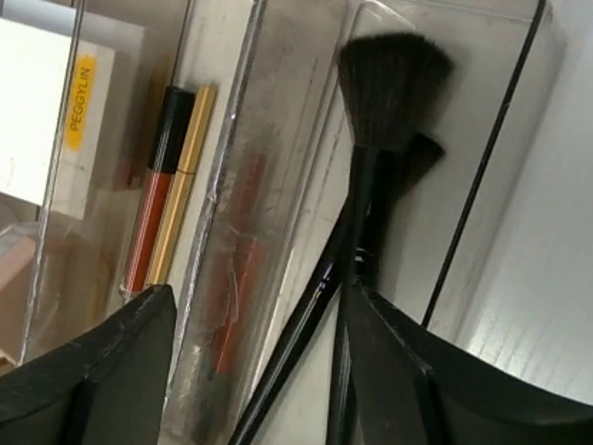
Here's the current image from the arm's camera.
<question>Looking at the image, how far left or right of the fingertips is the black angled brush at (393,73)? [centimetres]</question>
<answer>5 cm right.</answer>
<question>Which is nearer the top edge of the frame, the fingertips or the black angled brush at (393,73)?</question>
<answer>The black angled brush at (393,73).</answer>
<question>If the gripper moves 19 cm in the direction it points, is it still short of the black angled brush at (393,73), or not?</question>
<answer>Nope</answer>
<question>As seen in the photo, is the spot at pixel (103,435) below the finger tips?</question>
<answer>Yep.</answer>
